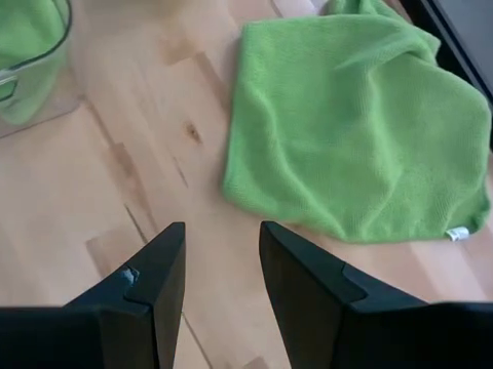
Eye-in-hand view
What's the planar correction from the current tool axis to the green towel at (x=362, y=126)? Right 0.131 m, then up 0.001 m.
Along the gripper's forward direction, how far do the fingertips have left to the green towel at (x=362, y=126)? Approximately 0.194 m.
How far is it, along the gripper's heading, from the fingertips to the white tag at (x=458, y=234)? Approximately 0.186 m.
